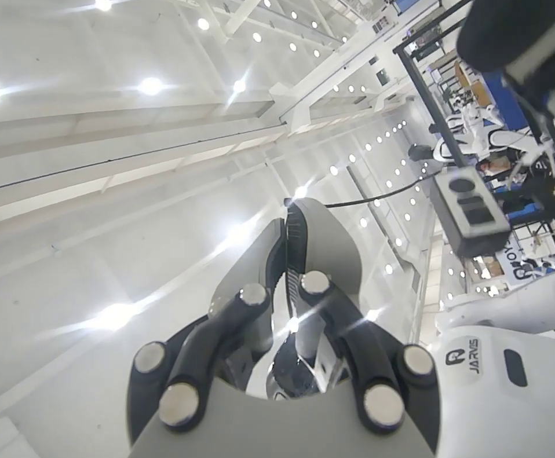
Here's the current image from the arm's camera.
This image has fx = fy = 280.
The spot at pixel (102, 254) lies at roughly 353.2 cm from the camera.
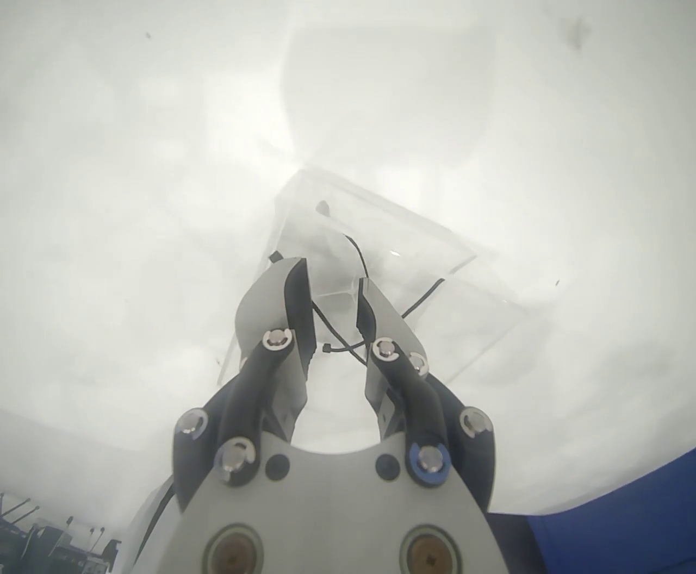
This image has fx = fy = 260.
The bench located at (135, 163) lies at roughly 10.5 cm from the camera.
